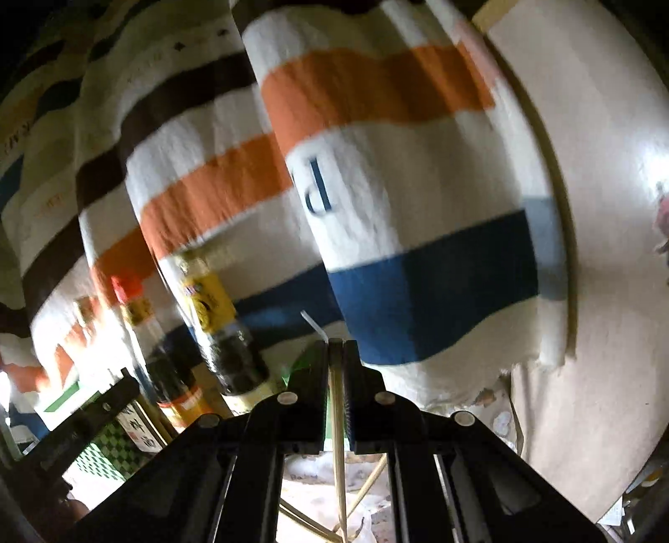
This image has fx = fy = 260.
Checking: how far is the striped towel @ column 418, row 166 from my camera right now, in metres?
Roughly 0.138 metres.

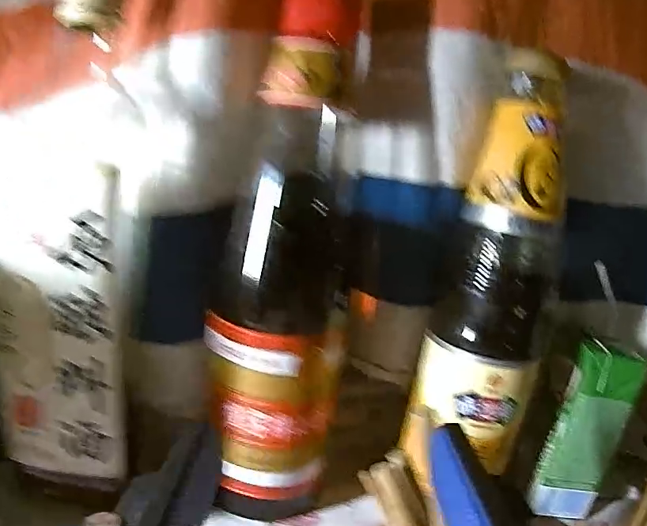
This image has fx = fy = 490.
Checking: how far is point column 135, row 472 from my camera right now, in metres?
Roughly 0.222 metres.

